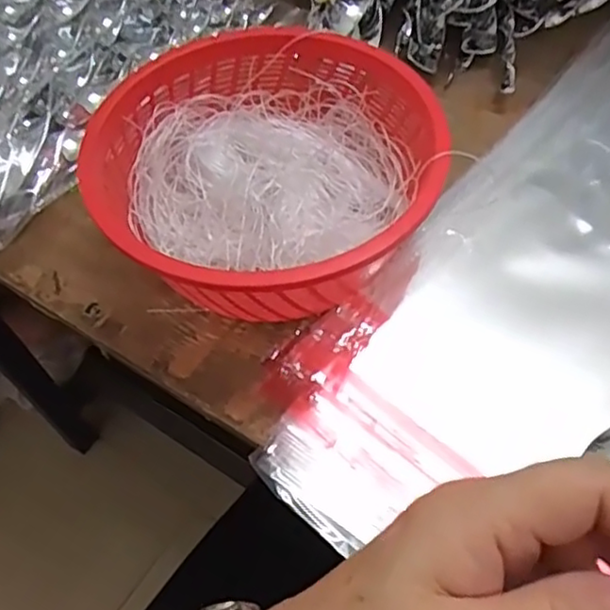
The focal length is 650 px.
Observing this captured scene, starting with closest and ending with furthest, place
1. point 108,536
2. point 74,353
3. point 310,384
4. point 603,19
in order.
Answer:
point 310,384 → point 603,19 → point 74,353 → point 108,536

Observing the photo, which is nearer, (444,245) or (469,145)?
(444,245)

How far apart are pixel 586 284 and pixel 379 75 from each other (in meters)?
0.165

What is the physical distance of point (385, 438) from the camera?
1.014 ft

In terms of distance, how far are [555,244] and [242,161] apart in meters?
0.185

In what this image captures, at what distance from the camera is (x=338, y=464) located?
30.4cm

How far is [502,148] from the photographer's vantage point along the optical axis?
40.1cm

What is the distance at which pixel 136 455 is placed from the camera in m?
1.273

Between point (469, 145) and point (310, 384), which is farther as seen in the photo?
point (469, 145)

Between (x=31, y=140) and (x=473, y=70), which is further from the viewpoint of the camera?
(x=473, y=70)

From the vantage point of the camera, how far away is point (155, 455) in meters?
1.288

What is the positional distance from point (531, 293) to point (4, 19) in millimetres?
367

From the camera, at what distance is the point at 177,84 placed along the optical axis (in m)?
0.378

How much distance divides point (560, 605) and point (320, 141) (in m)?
0.297

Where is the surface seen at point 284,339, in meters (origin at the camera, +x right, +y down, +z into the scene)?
(-0.011, 0.019, 0.347)

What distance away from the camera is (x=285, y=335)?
0.352m

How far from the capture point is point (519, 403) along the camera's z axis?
328 millimetres

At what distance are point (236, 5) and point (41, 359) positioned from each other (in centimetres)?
62.3

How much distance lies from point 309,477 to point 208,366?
0.084 metres

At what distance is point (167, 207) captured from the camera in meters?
0.367

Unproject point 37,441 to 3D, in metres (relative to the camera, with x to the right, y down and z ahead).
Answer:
(-0.476, 0.243, 1.149)

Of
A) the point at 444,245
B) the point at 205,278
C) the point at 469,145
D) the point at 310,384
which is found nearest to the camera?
the point at 205,278

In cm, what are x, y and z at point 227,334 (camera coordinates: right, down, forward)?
(-4.2, 1.6, 35.4)
